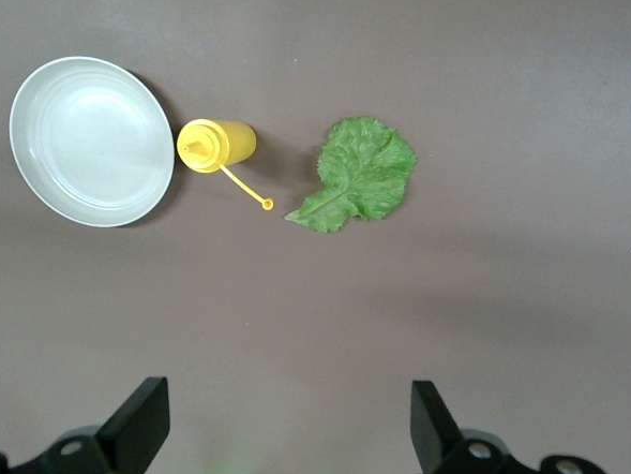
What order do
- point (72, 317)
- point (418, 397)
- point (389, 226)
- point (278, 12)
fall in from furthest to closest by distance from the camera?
1. point (72, 317)
2. point (389, 226)
3. point (278, 12)
4. point (418, 397)

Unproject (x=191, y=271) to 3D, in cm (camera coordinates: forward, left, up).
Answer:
(56.0, 16.7, -4.7)

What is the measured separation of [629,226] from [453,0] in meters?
0.350

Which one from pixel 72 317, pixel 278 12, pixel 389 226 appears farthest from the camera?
pixel 72 317

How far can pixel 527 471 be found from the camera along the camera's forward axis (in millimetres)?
103

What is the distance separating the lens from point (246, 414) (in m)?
0.619

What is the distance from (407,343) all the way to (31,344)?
544 millimetres

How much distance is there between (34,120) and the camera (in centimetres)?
50.0

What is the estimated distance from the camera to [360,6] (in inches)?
18.09

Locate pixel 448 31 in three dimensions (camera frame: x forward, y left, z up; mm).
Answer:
(461, -149, 230)

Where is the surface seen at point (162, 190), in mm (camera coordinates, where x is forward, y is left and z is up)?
(509, 187, 57)

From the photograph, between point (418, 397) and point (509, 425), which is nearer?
point (418, 397)

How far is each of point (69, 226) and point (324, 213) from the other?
341mm

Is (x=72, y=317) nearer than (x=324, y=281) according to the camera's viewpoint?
No

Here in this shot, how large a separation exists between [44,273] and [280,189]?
353 mm

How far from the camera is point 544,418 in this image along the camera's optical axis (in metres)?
0.591

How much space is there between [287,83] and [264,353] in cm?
36.2

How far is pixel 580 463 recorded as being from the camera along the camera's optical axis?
95mm

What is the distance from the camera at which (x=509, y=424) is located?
1.960 feet

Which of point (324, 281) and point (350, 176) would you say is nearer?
point (350, 176)

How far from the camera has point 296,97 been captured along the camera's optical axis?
0.490m

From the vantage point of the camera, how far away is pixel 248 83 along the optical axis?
1.602 feet

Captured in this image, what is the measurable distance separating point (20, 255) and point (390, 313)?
51.1 centimetres
